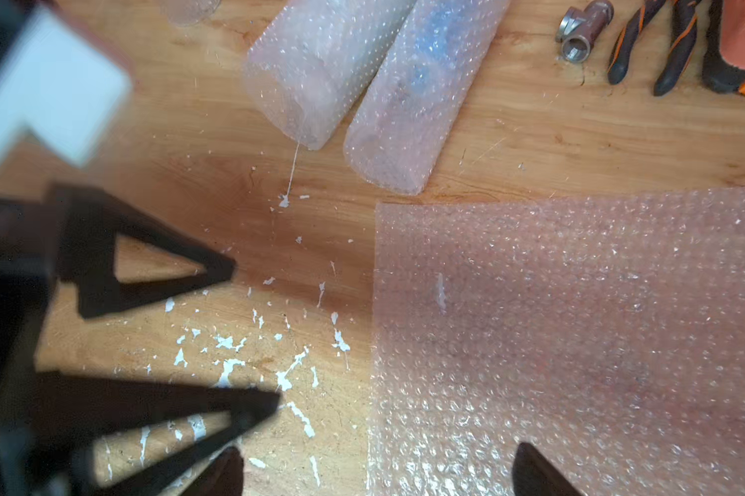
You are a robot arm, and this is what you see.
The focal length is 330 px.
lateral correction for the bubble wrap sheet located at <643, 333>: Right
the bubble wrap sheet located at <643, 333> distance along gripper axis: 12.9 cm
